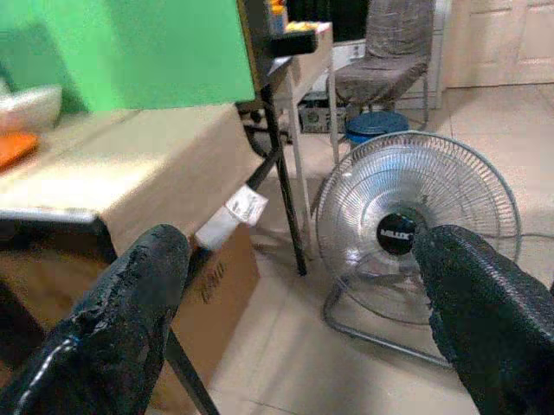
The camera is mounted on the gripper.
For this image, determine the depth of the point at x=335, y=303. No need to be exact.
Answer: 1045 mm
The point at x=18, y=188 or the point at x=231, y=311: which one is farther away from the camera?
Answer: The point at x=231, y=311
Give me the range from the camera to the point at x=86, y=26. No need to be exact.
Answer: 629 mm
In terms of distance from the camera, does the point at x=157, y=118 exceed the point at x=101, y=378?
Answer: Yes
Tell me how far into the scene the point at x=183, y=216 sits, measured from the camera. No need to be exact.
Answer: 478 mm
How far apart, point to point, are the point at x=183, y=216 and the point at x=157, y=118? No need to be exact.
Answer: 221 mm
